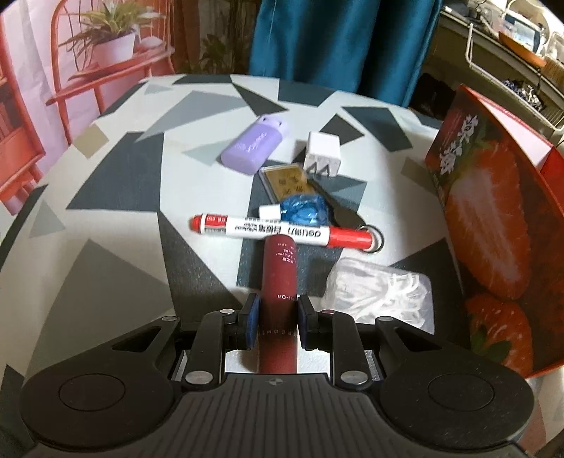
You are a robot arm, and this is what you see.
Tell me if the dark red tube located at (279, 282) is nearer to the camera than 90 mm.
no

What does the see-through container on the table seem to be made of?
It seems to be made of thin, clear plastic.

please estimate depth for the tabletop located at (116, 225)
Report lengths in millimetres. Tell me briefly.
Maybe 206 mm.

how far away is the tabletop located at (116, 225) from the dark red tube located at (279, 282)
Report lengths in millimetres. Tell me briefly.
I'd say 159 mm.

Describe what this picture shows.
A black gripper is at a dark red tube on a table with a geometric pattern, with a red and white marker-like stick, a purple bottle-like item, a clear container and other small things nearby, and a strawberry-printed box on the right.

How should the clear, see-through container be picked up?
Gently, by its sides, without squeezing hard.

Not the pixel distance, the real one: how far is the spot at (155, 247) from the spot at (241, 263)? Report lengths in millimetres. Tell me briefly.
72 mm or so.

